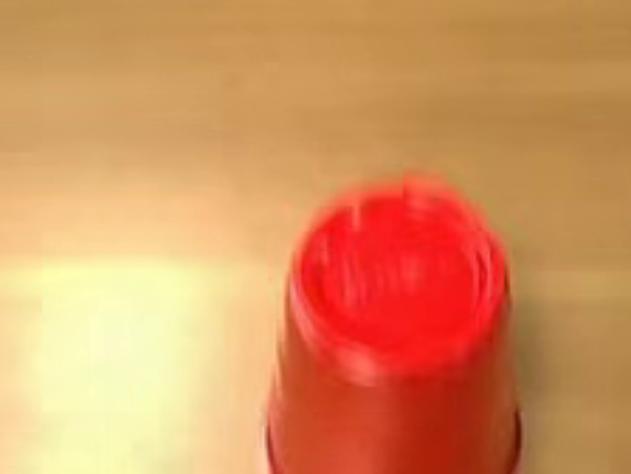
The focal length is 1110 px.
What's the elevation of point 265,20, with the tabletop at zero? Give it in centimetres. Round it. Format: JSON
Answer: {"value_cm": 0}
